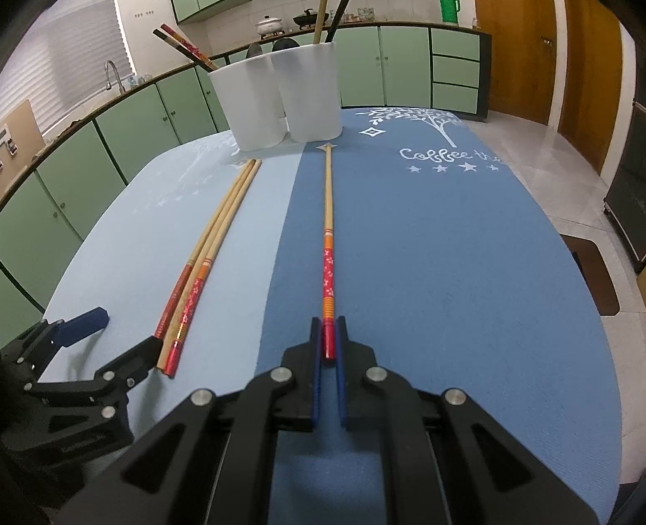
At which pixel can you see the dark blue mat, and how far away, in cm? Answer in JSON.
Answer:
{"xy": [451, 262], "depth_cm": 14.4}

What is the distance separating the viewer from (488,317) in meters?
0.116

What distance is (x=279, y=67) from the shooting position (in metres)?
0.212

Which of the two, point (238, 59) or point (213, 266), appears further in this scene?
point (238, 59)

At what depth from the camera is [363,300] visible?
5.43 inches

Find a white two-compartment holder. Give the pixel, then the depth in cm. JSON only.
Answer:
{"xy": [277, 104], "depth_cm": 26.0}

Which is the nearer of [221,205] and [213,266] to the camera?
[213,266]

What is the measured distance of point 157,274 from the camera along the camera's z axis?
182 millimetres

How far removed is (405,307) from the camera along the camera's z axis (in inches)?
5.13

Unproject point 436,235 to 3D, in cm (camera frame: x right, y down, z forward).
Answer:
(7.7, -1.8, 15.9)

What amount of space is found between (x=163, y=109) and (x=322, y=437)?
1844 mm

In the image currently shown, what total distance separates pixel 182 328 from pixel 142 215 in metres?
0.208

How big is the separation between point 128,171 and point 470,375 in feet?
5.548

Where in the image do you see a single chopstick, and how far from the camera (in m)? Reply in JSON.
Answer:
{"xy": [327, 208], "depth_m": 0.189}

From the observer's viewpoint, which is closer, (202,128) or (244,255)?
(244,255)

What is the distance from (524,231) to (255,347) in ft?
0.662

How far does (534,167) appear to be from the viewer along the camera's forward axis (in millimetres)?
1059

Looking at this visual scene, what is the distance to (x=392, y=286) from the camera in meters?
0.140

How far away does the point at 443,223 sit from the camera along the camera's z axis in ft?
0.543

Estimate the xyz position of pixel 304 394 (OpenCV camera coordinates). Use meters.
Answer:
(-0.006, 0.041, 0.071)
